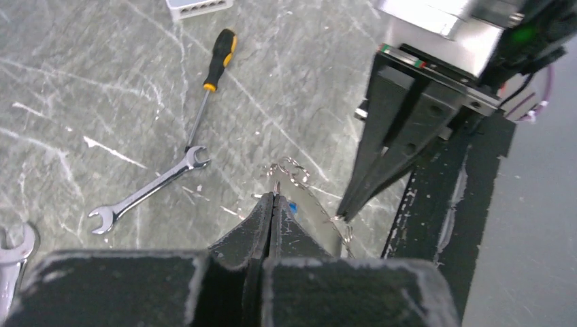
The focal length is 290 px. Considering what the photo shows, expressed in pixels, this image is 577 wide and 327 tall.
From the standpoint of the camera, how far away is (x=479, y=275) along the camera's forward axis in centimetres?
38.3

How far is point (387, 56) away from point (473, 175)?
33.2cm

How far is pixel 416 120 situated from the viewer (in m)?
0.19

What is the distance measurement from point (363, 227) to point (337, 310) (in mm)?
383

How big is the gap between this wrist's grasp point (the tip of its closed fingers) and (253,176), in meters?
0.26

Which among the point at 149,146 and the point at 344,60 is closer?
the point at 149,146

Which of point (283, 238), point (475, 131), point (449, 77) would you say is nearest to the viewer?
point (283, 238)

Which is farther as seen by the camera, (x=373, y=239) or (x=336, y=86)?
(x=336, y=86)

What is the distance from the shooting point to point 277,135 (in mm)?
424

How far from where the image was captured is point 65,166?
1.262 ft

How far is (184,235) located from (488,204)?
16.59 inches

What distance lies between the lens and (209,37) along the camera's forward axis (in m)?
0.47

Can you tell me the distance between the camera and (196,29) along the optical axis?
0.47m

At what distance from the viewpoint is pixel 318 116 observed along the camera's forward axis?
43.9 cm

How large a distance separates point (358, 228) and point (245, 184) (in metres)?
0.16

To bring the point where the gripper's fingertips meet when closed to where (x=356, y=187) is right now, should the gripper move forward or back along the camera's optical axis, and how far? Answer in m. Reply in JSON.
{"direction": "forward", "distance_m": 0.077}

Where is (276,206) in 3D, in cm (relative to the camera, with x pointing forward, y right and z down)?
(12.5, -0.5, 1.7)

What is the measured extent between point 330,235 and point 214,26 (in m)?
0.37

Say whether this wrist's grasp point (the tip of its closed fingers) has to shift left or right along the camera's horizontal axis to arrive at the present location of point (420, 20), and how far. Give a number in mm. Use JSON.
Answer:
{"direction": "right", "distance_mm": 69}

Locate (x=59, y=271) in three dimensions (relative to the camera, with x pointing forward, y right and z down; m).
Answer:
(0.033, -0.026, 0.012)

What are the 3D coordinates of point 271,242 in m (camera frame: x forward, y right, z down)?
(0.088, -0.005, 0.023)

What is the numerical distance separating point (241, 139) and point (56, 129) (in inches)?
10.02

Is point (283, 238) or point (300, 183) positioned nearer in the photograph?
point (283, 238)

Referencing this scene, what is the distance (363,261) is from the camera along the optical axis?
34mm

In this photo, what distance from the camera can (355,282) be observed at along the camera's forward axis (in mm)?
32

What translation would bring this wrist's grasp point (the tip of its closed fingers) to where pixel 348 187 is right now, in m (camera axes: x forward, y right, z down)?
(0.081, 0.054, 0.000)

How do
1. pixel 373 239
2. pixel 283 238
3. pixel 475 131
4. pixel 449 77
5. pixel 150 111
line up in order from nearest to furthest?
1. pixel 283 238
2. pixel 449 77
3. pixel 373 239
4. pixel 150 111
5. pixel 475 131
